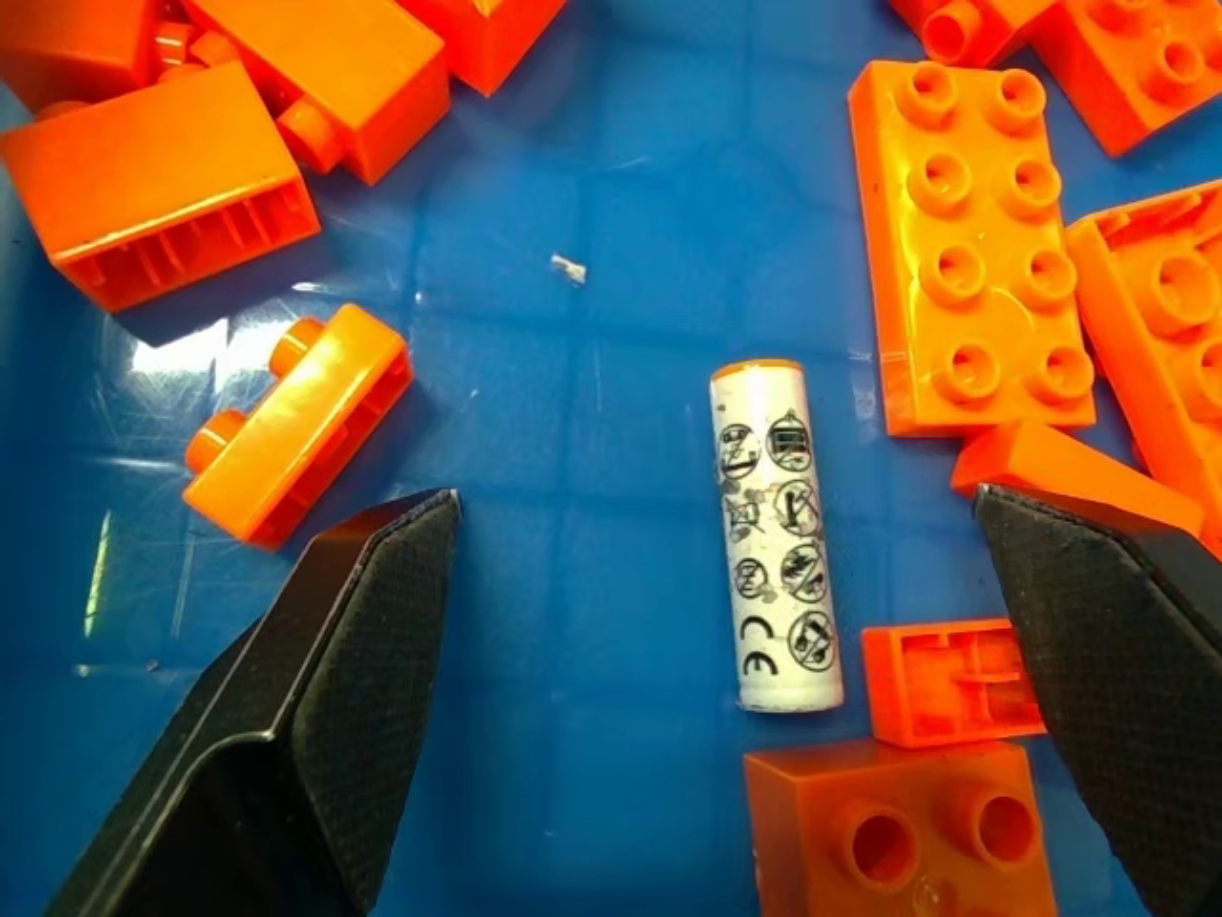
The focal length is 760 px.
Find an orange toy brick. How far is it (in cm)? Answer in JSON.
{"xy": [974, 276], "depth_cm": 11.6}
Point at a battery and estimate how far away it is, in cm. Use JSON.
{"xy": [787, 644], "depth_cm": 10.0}
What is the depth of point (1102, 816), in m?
0.073
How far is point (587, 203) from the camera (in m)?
0.121
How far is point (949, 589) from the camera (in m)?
0.115
